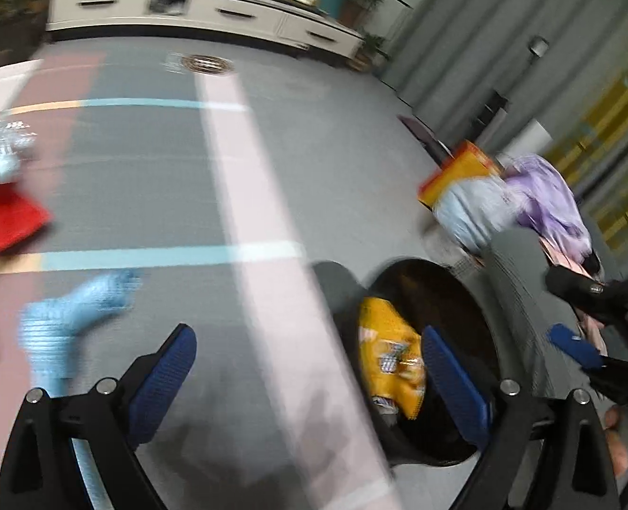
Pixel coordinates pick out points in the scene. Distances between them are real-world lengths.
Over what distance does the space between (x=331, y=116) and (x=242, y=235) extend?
1.309 meters

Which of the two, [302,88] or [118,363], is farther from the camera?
[302,88]

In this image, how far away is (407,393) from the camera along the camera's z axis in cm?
28.4

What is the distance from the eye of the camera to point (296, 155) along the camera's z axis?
3.372 ft

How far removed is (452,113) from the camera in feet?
5.930

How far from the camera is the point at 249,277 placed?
0.214 meters

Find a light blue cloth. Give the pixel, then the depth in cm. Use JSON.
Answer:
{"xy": [67, 321], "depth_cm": 12.1}

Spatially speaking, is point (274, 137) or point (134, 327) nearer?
point (134, 327)

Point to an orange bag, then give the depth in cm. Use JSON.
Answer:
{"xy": [460, 170], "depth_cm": 106.2}

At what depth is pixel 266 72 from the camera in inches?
52.94

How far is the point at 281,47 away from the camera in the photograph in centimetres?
157.9

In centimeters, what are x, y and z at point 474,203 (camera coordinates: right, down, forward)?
(53.5, -17.0, 85.5)

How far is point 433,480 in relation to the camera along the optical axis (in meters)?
0.581

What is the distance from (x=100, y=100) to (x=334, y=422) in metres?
0.394

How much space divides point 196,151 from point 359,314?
0.703 ft

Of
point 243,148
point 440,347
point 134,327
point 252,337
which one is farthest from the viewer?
point 243,148

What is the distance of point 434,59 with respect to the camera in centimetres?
178.9

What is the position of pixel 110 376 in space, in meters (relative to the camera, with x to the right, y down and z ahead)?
(-0.121, 0.074, 0.132)

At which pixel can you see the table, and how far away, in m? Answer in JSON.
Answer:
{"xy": [224, 178], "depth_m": 0.254}

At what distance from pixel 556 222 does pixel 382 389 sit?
87.1 cm
